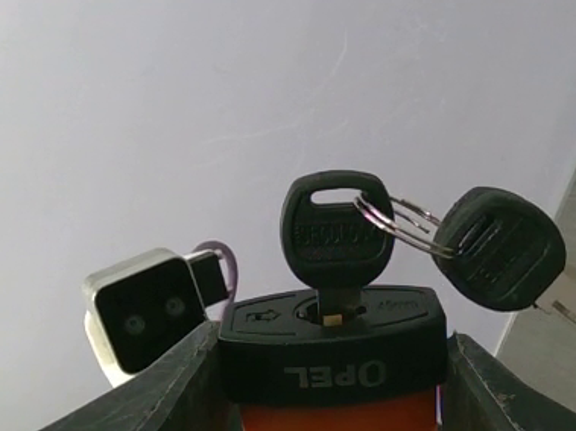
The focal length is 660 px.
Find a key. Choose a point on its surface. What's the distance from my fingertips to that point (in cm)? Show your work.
Where the fingertips would meet: pixel (336, 346), depth ≈ 14.9 cm
Key: pixel (500, 261), depth ≈ 13.1 cm
Forward = object depth - fingertip depth = 13.1 - 14.9 = -1.8 cm
Right of the fingertips ≈ 3.3 cm
Down from the fingertips ≈ -1.9 cm
Distance = √(forward² + right² + down²) = √((-1.8)² + 3.3² + (-1.9)²) = 4.2 cm
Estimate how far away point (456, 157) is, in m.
0.814
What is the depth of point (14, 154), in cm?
67.6
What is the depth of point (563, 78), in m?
0.836
